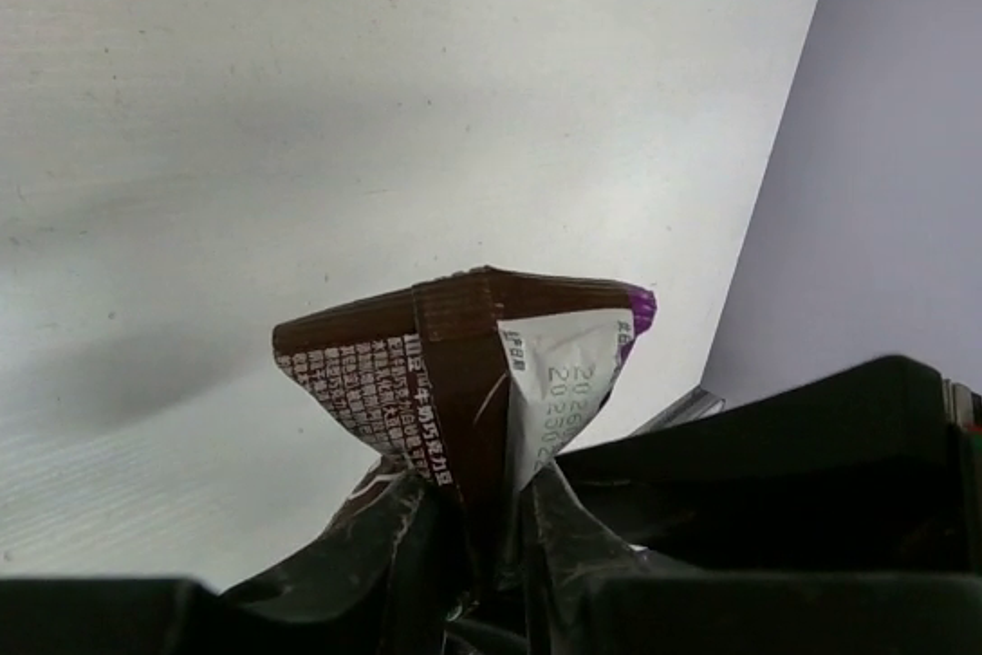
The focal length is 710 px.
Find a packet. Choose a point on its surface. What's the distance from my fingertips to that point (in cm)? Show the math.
Where the fingertips would meet: pixel (488, 463), depth ≈ 14.9 cm
Packet: pixel (464, 376), depth ≈ 11.2 cm
Forward = object depth − fingertip depth = 11.2 − 14.9 = -3.7 cm
Right of the fingertips ≈ -0.2 cm
Down from the fingertips ≈ -1.8 cm
Distance = √(forward² + right² + down²) = √((-3.7)² + (-0.2)² + (-1.8)²) = 4.1 cm
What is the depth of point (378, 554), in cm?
8.7
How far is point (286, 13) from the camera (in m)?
0.188
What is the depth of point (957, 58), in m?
0.490
